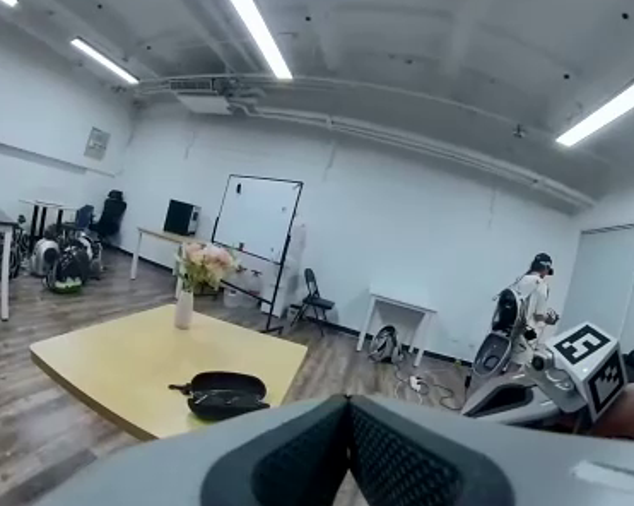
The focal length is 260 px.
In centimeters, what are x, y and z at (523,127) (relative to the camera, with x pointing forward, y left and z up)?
(219.6, -224.1, 145.1)

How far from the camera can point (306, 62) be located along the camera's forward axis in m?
3.385

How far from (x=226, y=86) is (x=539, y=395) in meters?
4.706

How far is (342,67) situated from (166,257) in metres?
4.341

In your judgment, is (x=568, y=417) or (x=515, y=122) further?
(x=515, y=122)

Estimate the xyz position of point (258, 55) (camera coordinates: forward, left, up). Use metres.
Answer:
(3.299, 0.899, 2.894)

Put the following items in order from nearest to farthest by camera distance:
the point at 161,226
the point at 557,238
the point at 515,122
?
1. the point at 515,122
2. the point at 557,238
3. the point at 161,226

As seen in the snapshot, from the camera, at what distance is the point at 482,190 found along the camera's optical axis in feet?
10.907

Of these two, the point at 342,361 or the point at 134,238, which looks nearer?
the point at 342,361

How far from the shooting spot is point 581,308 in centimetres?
234.8

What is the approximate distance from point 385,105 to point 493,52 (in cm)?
178.5

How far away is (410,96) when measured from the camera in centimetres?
353.0

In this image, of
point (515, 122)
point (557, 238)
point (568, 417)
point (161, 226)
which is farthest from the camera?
point (161, 226)

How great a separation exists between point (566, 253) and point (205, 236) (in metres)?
5.859

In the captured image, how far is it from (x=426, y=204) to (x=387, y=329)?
1897 millimetres

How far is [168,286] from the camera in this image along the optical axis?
11.982ft

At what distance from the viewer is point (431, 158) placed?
139.24 inches

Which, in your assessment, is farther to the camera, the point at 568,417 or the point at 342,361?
the point at 342,361

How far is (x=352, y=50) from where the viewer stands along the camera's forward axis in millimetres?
2975

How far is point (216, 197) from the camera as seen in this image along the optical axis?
14.094 feet

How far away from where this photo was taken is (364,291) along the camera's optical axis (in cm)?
363.6

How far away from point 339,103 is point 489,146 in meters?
2.438

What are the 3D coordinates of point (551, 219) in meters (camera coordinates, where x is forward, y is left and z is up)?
(3.018, -3.540, 0.577)
